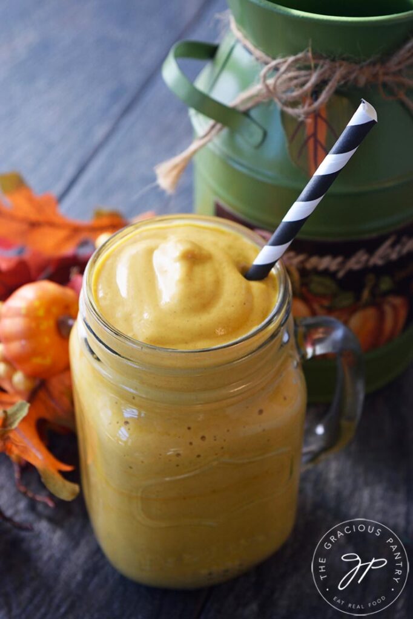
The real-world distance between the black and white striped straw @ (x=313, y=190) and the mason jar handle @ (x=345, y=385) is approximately 10 cm.
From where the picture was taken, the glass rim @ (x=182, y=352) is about 41 cm away.
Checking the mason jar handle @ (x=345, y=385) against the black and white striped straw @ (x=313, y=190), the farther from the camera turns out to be the mason jar handle.
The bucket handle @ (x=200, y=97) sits 48 cm from the camera.
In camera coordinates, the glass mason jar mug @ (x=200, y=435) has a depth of 43 cm.
